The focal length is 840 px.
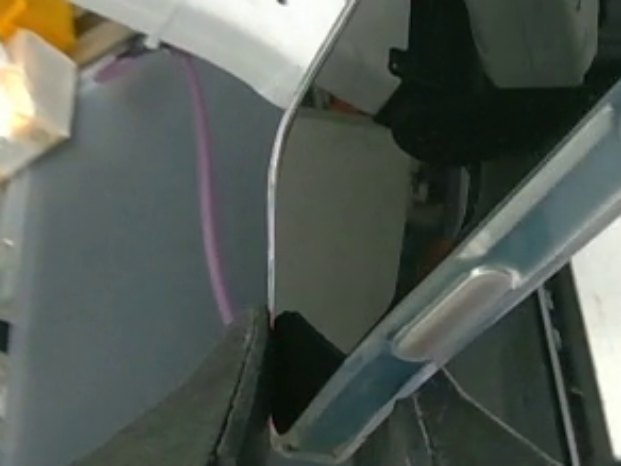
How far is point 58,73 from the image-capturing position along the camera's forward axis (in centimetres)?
86.5

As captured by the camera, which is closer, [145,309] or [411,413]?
[411,413]

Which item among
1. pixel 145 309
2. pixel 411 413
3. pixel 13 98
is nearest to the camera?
pixel 411 413

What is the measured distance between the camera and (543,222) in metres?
0.084

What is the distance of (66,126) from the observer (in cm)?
85.3

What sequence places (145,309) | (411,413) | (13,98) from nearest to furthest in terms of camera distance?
1. (411,413)
2. (145,309)
3. (13,98)

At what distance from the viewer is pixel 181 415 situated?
9.9 centimetres

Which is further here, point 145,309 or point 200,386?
point 145,309

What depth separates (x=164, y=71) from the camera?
801 mm

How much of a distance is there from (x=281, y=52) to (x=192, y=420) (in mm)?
349

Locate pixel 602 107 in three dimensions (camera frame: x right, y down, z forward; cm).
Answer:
(2.6, -1.1, 7.4)

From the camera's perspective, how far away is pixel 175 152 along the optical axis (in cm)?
74.5

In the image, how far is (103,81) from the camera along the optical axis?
861mm

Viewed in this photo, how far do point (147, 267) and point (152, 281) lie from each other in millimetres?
17

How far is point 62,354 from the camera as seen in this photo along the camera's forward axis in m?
0.739

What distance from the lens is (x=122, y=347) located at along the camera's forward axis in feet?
2.272

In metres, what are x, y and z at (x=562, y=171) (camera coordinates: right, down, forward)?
(0.024, -0.006, 0.078)

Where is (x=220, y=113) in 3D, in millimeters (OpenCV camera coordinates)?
(-78, -103, 729)

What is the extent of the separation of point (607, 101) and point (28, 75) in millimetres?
821

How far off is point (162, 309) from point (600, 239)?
1.171ft

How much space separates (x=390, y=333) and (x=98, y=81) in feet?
2.670

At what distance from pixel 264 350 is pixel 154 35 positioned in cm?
32.7
